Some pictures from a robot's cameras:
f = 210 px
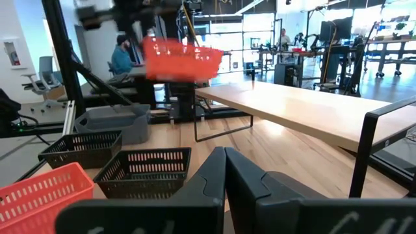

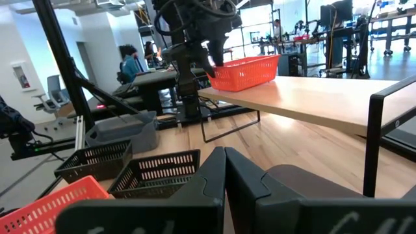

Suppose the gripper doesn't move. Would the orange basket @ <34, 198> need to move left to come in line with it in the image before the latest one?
no

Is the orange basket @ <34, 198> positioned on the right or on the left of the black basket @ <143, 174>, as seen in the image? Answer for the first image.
left

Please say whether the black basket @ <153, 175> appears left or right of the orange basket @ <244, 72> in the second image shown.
left

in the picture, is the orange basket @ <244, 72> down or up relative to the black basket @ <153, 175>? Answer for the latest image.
up

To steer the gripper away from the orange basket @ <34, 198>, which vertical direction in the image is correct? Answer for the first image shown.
up

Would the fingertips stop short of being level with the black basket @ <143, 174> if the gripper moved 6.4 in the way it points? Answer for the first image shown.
yes

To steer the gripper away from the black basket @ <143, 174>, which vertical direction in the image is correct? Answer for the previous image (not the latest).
up

